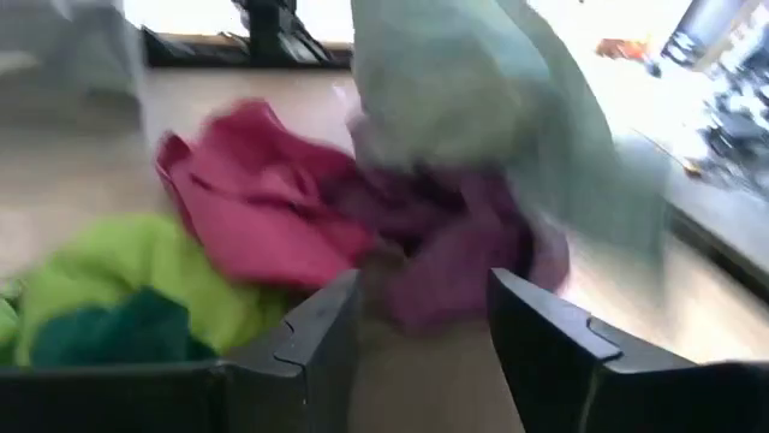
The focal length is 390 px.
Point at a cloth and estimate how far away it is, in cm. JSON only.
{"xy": [242, 181], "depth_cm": 26.6}
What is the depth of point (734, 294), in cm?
35.5
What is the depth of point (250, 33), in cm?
53.9
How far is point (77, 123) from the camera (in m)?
0.329
